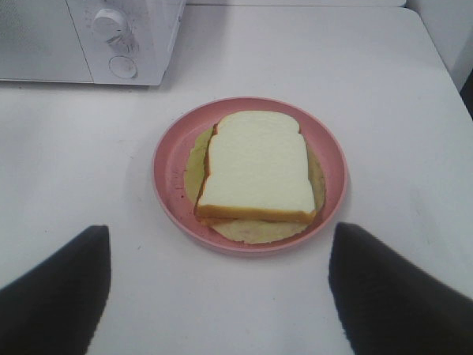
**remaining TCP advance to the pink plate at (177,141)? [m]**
0.341 m

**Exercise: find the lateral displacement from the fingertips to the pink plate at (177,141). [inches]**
Left: 1.7 in

